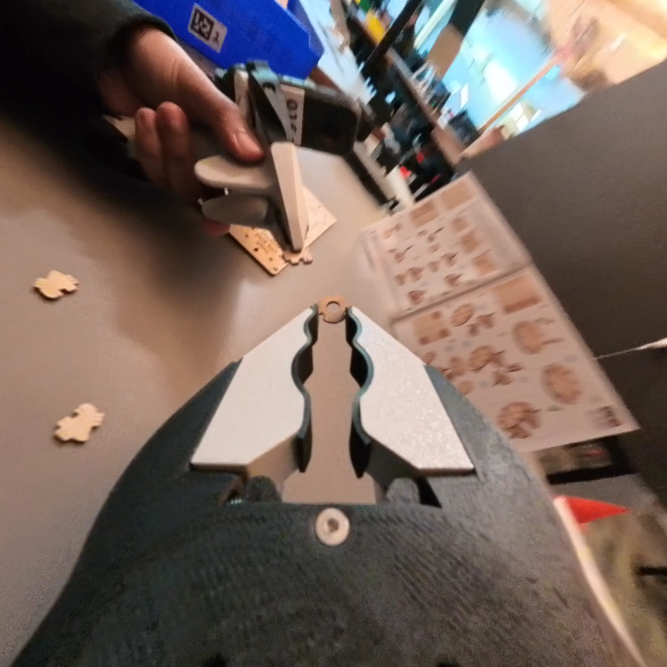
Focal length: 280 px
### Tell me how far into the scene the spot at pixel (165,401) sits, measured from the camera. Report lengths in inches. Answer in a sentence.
Looking through the camera, the spot at pixel (165,401) is about 6.3 inches away.

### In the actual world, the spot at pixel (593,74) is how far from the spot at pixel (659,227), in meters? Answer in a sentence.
As the crow flies, the spot at pixel (593,74) to the spot at pixel (659,227) is 7.267 meters.

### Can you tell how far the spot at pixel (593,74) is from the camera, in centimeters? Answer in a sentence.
The distance from the camera to the spot at pixel (593,74) is 466.5 centimeters.

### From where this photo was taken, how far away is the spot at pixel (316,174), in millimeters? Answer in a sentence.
The spot at pixel (316,174) is at a depth of 440 millimeters.

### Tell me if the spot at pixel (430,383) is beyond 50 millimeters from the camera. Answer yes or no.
yes

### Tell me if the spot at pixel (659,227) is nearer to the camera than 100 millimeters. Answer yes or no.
no

